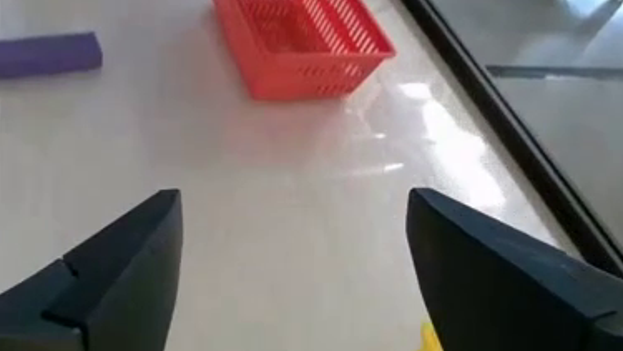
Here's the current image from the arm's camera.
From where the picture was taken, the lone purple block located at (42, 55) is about 34.1cm away.
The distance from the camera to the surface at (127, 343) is 7.3cm.
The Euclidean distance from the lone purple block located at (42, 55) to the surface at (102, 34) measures 6.3cm.
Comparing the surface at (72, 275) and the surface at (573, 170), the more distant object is the surface at (573, 170).
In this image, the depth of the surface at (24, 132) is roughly 31.8cm.
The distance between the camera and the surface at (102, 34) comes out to 39.4cm.
